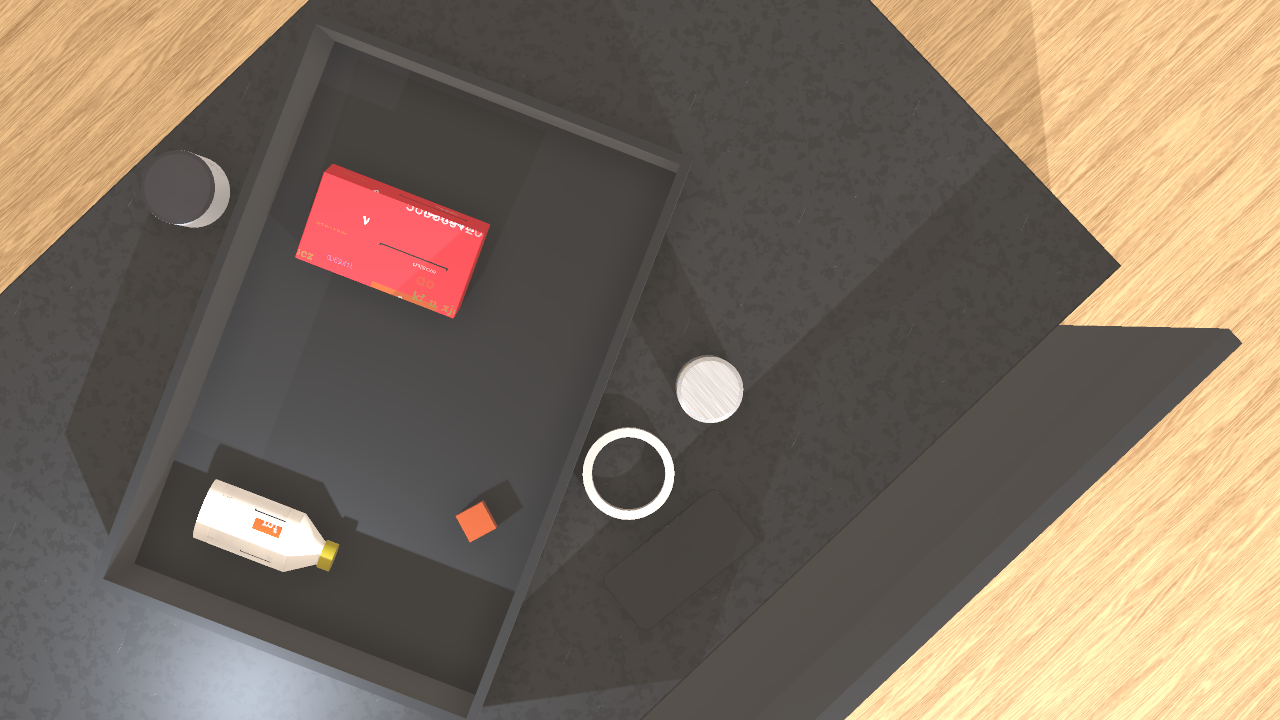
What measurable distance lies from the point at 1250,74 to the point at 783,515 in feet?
4.241

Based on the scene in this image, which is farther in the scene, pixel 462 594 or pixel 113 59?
pixel 113 59

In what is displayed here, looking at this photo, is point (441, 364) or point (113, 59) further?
point (113, 59)

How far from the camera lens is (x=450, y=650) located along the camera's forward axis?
2.872 m

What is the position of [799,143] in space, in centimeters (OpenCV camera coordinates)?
(16.5, -22.4, 286.6)

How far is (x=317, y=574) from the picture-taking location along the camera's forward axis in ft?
9.417

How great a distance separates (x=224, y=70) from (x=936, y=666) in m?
1.281

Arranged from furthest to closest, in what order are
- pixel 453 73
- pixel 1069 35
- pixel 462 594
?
pixel 1069 35 > pixel 462 594 > pixel 453 73

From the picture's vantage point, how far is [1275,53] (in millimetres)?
3812

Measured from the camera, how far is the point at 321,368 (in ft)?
9.406

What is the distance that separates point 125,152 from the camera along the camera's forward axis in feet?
12.514

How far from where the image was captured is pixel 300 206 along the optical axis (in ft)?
9.397

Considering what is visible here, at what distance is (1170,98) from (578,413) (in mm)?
1303

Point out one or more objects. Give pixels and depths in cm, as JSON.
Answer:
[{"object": "bottle", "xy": [261, 530], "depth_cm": 280.6}, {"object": "block", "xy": [476, 521], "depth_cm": 283.9}]

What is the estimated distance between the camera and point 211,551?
2870 mm

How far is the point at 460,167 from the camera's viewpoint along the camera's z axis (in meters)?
2.864

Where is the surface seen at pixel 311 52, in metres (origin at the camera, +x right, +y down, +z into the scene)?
(-0.325, -0.304, 2.737)

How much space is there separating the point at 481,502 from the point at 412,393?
13.6 centimetres
